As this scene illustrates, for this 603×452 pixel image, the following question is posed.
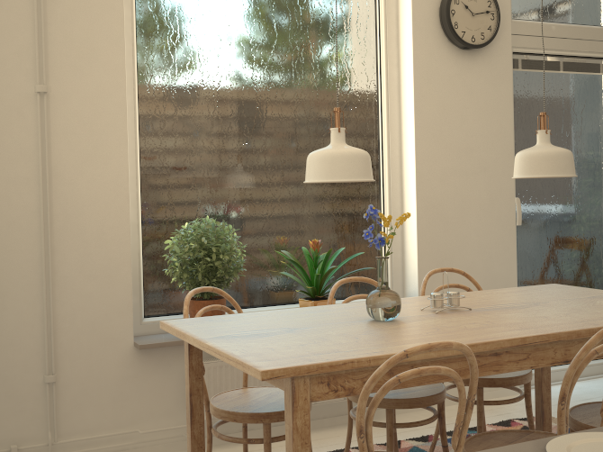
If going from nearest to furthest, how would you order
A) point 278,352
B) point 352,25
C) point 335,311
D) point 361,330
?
point 278,352 < point 361,330 < point 335,311 < point 352,25

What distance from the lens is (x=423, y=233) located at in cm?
431

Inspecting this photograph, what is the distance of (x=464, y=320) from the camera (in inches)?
105

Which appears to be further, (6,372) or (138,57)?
(138,57)

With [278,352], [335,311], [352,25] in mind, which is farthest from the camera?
[352,25]

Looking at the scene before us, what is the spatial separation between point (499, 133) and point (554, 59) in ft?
2.35

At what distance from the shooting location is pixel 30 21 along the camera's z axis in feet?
11.1

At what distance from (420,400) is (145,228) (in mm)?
1582

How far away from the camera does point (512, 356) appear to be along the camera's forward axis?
7.73ft

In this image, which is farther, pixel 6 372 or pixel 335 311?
pixel 6 372

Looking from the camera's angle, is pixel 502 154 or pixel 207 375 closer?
pixel 207 375

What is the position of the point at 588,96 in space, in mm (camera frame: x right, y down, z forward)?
(1774, -801, 4968)

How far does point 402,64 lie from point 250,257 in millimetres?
1347

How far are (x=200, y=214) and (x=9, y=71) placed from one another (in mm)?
1120

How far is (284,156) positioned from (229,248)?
74cm

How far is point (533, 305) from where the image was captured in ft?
9.63

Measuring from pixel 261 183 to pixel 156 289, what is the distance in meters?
0.76

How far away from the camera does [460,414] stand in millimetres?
2083

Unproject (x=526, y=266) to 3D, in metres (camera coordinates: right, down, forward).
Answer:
(1.33, 0.24, 4.79)

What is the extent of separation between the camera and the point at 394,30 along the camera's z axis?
4361mm

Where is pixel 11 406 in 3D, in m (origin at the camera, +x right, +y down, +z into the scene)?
(-1.24, 0.77, 3.40)

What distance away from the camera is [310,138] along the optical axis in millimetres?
4193

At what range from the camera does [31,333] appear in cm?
343
